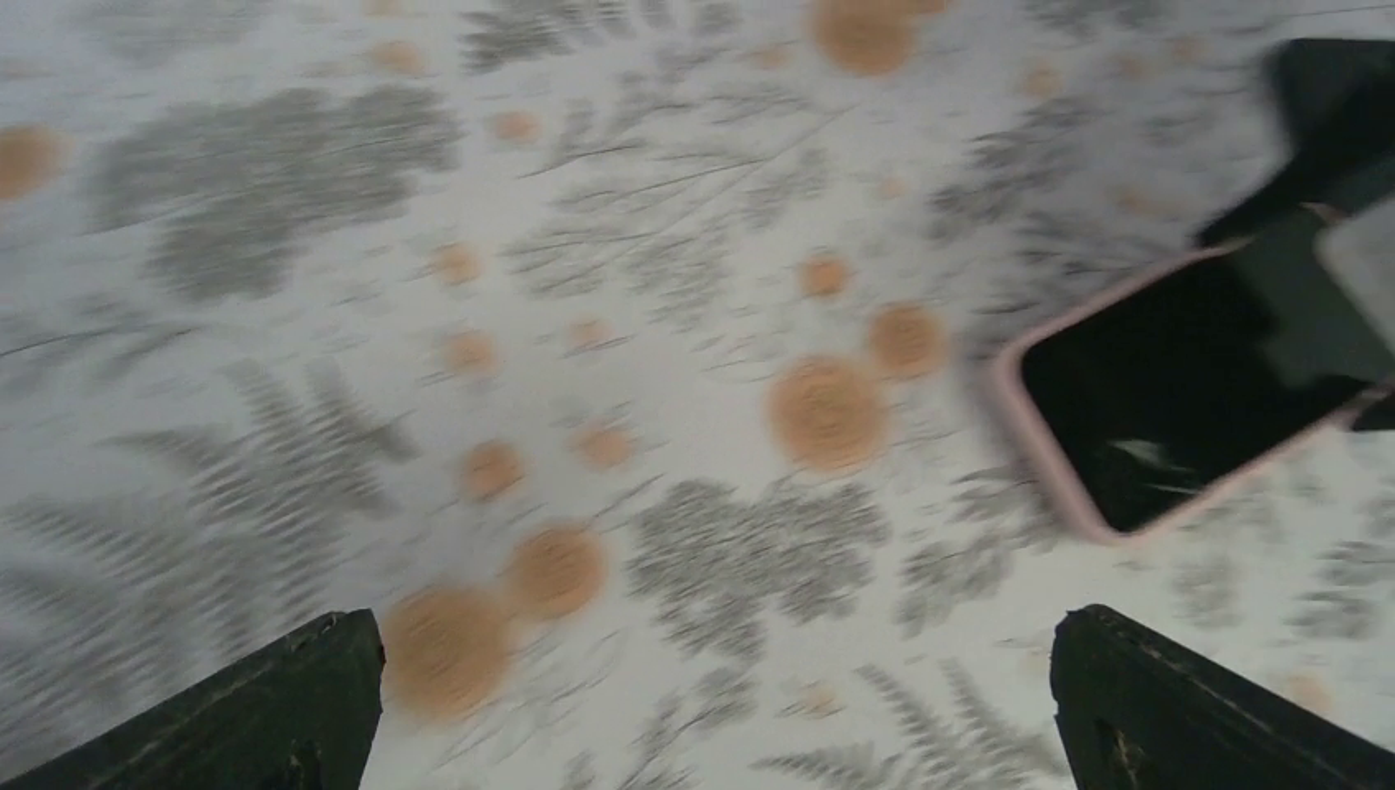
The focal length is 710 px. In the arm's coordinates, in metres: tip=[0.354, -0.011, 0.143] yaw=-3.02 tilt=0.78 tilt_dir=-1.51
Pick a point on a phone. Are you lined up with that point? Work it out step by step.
Phone: pixel (1177, 389)
Where the gripper would land if lowered vertically: (693, 648)
Gap right in the image: about 0.174 m
Gap up in the image: about 0.085 m
Image right, in the arm's axes = (cos(yaw), sin(yaw)) = (cos(-3.02), sin(-3.02)) = (-0.993, -0.121)
Image up, in the arm's axes = (-sin(yaw), cos(yaw)) = (0.121, -0.993)
Move = gap right * image right + gap up * image up = 0.174 * (-0.993, -0.121) + 0.085 * (0.121, -0.993) = (-0.162, -0.105) m
Target = tip + move = (0.354, -0.011) + (-0.162, -0.105) = (0.192, -0.116) m
Distance to move = sqrt((-0.162)^2 + (-0.105)^2) = 0.193 m
Lined up (within 0.02 m)? 0.193 >= 0.02, so no
